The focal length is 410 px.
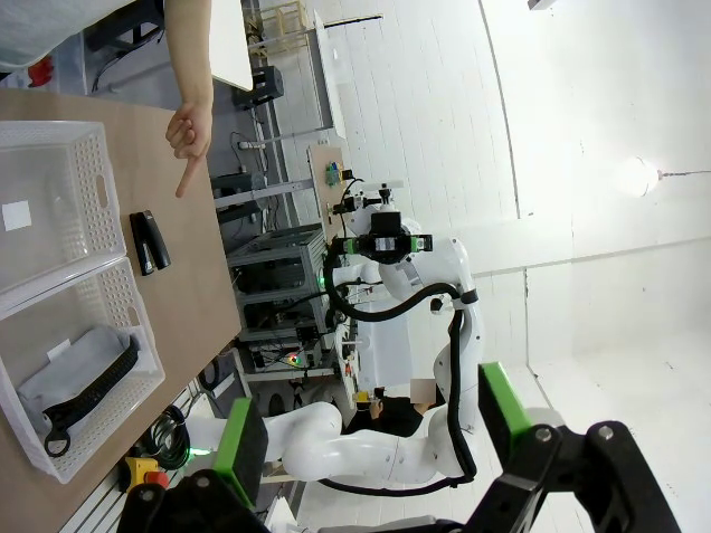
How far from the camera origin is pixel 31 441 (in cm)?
31.7

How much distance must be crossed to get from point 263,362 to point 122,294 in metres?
2.56

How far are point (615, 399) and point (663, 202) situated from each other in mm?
2317

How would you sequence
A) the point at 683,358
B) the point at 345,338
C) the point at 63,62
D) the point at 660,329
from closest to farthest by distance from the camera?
the point at 63,62 < the point at 345,338 < the point at 683,358 < the point at 660,329

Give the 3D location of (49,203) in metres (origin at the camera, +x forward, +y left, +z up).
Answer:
(0.470, 0.448, 0.094)

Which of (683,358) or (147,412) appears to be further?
(683,358)

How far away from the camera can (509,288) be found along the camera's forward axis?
4288mm

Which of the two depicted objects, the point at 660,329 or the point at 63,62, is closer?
the point at 63,62

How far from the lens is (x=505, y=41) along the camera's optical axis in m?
3.64

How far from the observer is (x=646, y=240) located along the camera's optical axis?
3854 millimetres

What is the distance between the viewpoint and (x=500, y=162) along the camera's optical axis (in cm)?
398.6

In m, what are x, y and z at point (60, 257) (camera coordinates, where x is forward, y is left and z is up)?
(0.488, 0.434, 0.015)

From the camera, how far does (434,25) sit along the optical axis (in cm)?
373.2

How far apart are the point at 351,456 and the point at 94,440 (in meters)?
0.56

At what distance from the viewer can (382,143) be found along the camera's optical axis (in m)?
4.14

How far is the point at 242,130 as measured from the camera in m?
3.46

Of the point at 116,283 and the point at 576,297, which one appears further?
the point at 576,297

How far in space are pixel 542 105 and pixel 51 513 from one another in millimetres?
4625

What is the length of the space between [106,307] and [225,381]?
2118mm

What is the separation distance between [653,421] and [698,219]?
257.0 centimetres

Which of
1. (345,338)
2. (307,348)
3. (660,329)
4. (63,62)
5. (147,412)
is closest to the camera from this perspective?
(147,412)

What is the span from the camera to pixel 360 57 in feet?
12.91

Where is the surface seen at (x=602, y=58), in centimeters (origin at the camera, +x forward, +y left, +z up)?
(347.4, -271.1, 230.9)
